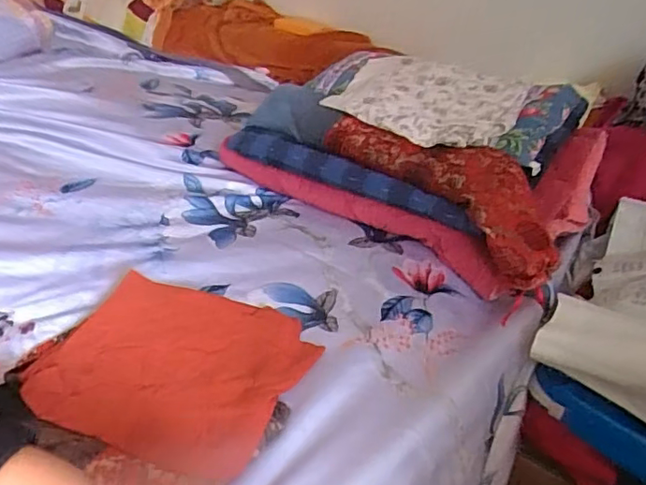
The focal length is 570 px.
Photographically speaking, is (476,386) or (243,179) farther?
(243,179)

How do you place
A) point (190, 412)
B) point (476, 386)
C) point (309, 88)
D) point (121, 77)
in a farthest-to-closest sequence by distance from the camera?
point (121, 77)
point (309, 88)
point (476, 386)
point (190, 412)

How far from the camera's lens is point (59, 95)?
1180 mm

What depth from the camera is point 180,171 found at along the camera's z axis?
100.4 cm

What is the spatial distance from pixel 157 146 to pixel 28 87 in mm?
386

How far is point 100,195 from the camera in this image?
3.058 ft

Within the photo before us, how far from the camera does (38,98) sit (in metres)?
1.172

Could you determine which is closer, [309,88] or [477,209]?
[477,209]

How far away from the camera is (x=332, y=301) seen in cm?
71.9

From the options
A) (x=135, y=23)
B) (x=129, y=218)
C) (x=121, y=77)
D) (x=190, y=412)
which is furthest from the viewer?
(x=135, y=23)

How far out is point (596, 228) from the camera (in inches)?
36.08

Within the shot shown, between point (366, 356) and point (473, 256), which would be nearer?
point (366, 356)

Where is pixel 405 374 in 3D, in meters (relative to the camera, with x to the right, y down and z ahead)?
(0.093, 0.148, 0.643)

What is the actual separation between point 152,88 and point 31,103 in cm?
23.9

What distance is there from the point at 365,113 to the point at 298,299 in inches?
12.34

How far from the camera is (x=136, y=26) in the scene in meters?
1.512

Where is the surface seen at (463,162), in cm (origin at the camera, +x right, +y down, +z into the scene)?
(18.4, -10.5, 75.0)

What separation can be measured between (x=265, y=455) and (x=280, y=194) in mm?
466

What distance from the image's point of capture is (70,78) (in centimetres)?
124.4

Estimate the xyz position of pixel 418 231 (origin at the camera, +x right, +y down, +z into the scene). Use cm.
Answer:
(13.1, -1.5, 79.4)

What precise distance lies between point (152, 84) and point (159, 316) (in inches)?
28.83

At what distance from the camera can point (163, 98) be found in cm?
119.9

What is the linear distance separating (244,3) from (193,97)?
331mm
